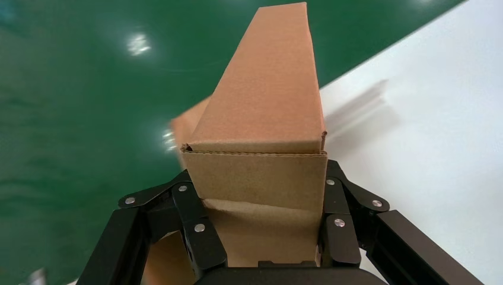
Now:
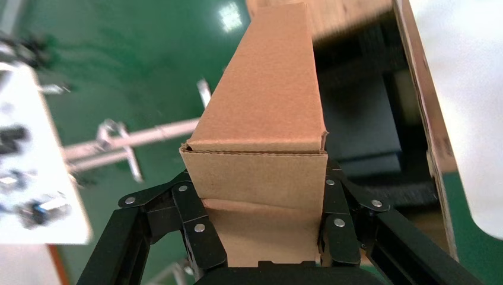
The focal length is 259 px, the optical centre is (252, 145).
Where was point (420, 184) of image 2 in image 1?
out of view
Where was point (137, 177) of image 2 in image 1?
out of view
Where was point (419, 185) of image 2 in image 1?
out of view
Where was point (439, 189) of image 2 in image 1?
out of view
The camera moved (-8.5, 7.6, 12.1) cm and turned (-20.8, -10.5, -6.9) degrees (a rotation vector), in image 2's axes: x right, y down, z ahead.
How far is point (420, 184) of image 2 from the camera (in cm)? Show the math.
Match in image 1: out of view, so can't triangulate
Estimated depth ~ 50.2 cm
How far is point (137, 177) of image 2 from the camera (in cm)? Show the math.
Match in image 1: out of view, so can't triangulate
Estimated depth ~ 184.3 cm
